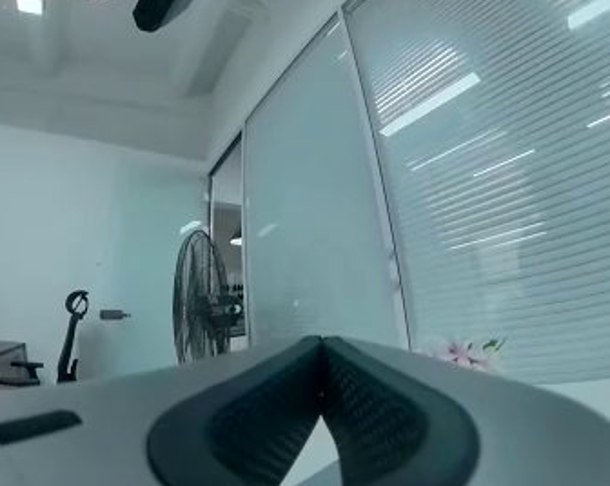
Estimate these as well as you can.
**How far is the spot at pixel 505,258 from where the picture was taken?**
0.54 metres.

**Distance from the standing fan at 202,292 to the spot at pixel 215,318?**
0.13 metres.

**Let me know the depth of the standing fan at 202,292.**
1.20 metres.

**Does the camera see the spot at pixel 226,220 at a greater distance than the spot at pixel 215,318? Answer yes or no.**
Yes.

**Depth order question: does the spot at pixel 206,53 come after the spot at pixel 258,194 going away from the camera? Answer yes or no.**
Yes.

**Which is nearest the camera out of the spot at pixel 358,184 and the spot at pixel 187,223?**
The spot at pixel 358,184.

